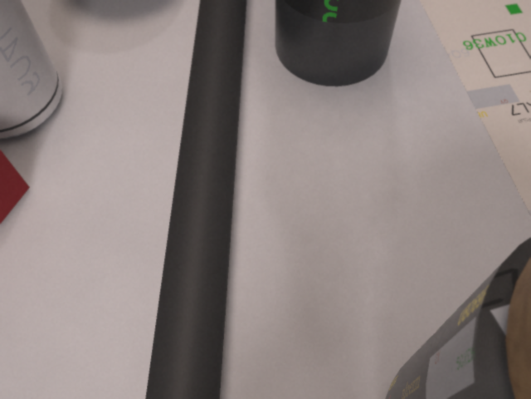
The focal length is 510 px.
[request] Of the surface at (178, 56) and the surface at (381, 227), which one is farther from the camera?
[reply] Depth comparison of the surface at (381, 227) and the surface at (178, 56): the farther is the surface at (178, 56).
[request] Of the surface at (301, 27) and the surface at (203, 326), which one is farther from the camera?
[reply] Depth comparison of the surface at (203, 326) and the surface at (301, 27): the farther is the surface at (301, 27).
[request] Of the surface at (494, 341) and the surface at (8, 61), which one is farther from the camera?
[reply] Depth comparison of the surface at (8, 61) and the surface at (494, 341): the farther is the surface at (8, 61).
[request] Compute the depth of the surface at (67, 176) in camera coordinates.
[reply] Relative to the camera, the surface at (67, 176) sits at a depth of 9.2 in.
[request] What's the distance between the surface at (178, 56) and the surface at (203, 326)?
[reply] A string stretched from the surface at (178, 56) to the surface at (203, 326) would measure 6.1 in.
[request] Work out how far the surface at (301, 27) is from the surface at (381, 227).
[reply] The estimated distance from the surface at (381, 227) to the surface at (301, 27) is 3.8 in.
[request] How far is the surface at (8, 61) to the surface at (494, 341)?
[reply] The distance from the surface at (8, 61) to the surface at (494, 341) is 8.1 in.
